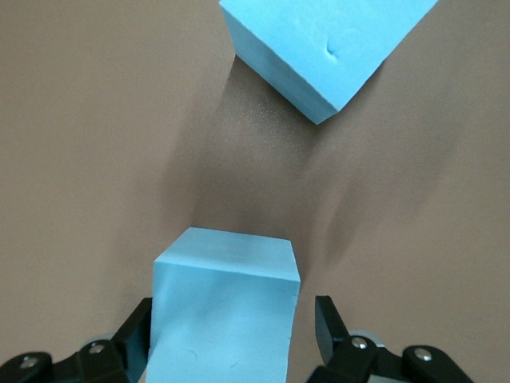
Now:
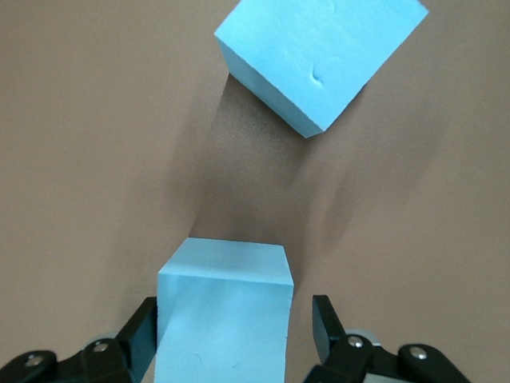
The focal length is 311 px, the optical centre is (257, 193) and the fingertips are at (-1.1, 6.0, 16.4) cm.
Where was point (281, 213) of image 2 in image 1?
[289, 205]
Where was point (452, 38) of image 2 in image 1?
[479, 16]
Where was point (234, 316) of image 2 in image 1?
[234, 312]
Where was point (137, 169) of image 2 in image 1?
[137, 157]
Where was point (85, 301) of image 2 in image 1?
[82, 300]
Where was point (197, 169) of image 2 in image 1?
[201, 157]
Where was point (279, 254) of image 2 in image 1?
[286, 249]
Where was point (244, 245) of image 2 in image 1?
[249, 237]
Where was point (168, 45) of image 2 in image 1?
[171, 25]
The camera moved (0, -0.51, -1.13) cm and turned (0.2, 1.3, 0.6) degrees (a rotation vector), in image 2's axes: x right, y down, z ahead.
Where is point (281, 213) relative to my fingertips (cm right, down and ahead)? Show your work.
In image 1: (289, 205)
Lens distortion: small
With the camera's turn undone = (289, 205) rotated by (-0.2, -1.3, -0.6) degrees = (282, 206)
Parallax in y = 206 - 213 = -7 px, too small to triangulate
Depth ≈ 19.0 cm
Right of the camera = (x - centre x) * depth / focal length = (281 - 257) * 19.0 / 311 = 1.5 cm
Down from the camera = (y - centre y) * depth / focal length = (213 - 193) * 19.0 / 311 = 1.2 cm
From the fingertips = (right, down, depth) - fingertips = (1.5, 1.2, 19.0) - (-1.1, 6.0, 16.4) = (2.6, -4.8, 2.6) cm
Would the fingertips close on that exact spot? no
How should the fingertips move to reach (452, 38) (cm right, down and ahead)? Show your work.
In image 1: (479, 16)
Lens distortion: small
With the camera's turn undone = (479, 16) rotated by (-0.2, -1.3, -0.6) degrees = (466, 18)
Parallax in y = 18 - 38 = -20 px
Pixels from centre = 18 - 193 = -175 px
Depth = (focal length * move down - pixels from centre * move ahead) / parallax = (311 * (-0.51) - (-175) * (-1.13)) / (-20) = (-158.61 - 197.75) / (-20) = -356.36 / (-20) = 17.8 cm
Right of the camera ≈ 11.3 cm
Down from the camera ≈ -8.9 cm
From the fingertips = (right, down, depth) - fingertips = (11.3, -8.9, 17.8) - (-1.1, 6.0, 16.4) = (12.4, -14.9, 1.4) cm
Would the fingertips close on that exact spot? no
